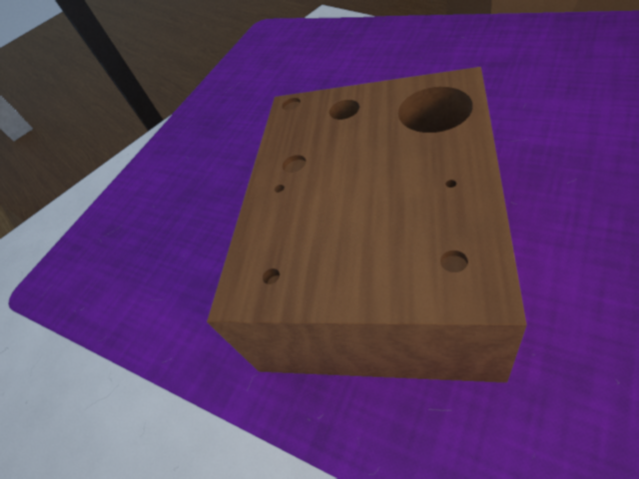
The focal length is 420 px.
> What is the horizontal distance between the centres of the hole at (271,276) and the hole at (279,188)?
5.8 centimetres
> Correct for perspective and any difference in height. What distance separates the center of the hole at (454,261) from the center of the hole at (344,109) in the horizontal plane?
13.1 centimetres
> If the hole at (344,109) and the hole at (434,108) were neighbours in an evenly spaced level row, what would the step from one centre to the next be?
5.6 centimetres
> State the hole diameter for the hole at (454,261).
1.2 centimetres
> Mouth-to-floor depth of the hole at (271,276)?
0.7 centimetres
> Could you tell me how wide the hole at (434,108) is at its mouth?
4.2 centimetres
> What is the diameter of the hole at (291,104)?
1.3 centimetres
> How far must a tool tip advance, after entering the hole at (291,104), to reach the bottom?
0.3 centimetres
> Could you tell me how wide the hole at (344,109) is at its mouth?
2.0 centimetres
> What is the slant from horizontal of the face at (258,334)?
90 degrees
